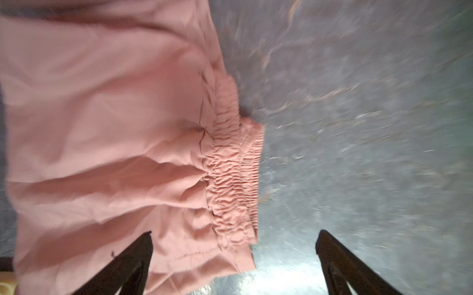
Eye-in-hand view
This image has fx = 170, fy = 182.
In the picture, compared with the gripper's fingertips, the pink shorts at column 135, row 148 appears higher.
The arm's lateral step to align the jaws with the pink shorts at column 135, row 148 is 11 cm left.
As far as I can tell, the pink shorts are 18 cm from the camera.
